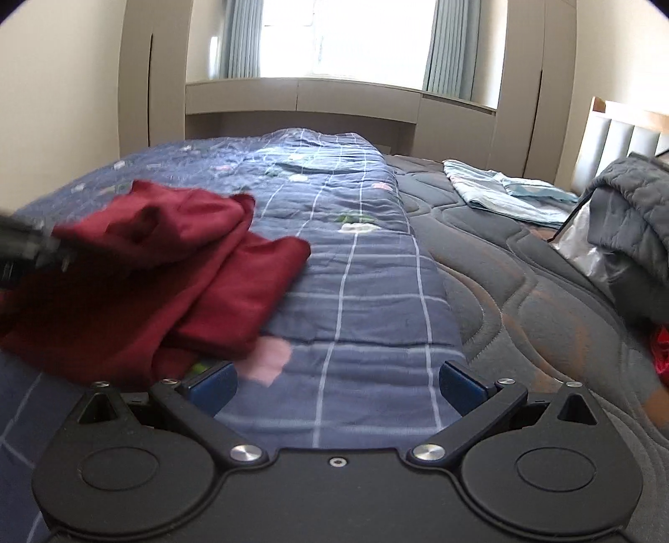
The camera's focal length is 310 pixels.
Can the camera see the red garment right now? Yes
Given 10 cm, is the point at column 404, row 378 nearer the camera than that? No
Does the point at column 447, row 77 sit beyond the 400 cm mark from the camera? No
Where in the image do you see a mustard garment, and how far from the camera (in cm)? Mustard garment not visible
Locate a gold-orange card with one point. Not found
